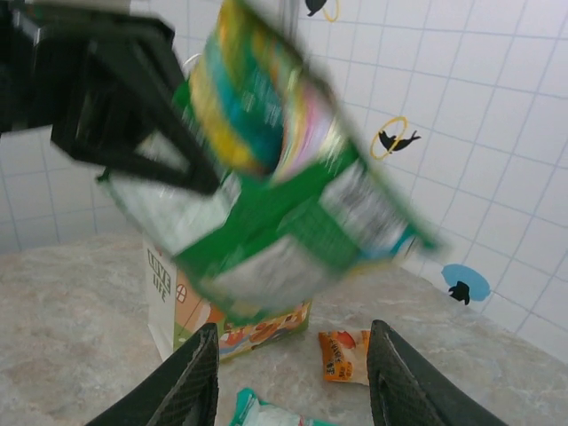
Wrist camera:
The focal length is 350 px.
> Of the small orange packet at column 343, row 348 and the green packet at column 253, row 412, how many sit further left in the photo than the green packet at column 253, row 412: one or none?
None.
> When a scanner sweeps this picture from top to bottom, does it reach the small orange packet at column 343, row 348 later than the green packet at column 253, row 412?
No.
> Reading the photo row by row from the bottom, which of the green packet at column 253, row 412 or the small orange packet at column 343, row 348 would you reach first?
The green packet.
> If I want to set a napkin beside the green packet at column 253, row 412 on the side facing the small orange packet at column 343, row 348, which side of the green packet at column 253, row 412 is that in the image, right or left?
Right.
